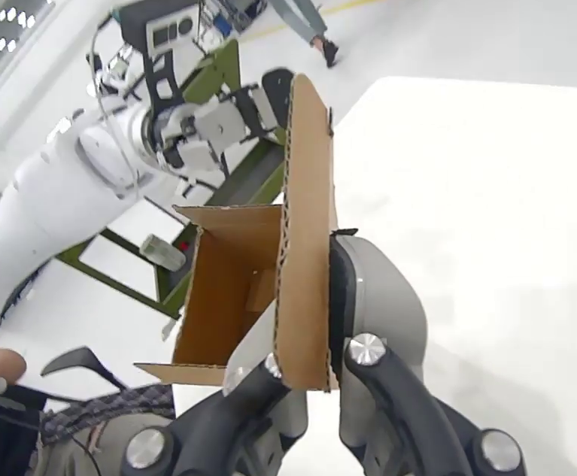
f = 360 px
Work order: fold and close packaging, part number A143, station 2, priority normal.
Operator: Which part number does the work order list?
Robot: Part number A143
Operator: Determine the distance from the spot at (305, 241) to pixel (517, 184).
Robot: around 299 mm
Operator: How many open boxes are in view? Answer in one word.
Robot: One
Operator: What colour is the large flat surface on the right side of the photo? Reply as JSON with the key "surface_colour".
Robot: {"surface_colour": "white"}
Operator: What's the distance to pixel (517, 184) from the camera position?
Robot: around 311 mm
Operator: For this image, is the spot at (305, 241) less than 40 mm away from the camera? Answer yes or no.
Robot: no
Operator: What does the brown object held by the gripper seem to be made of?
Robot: It seems to be made of corrugated cardboard.
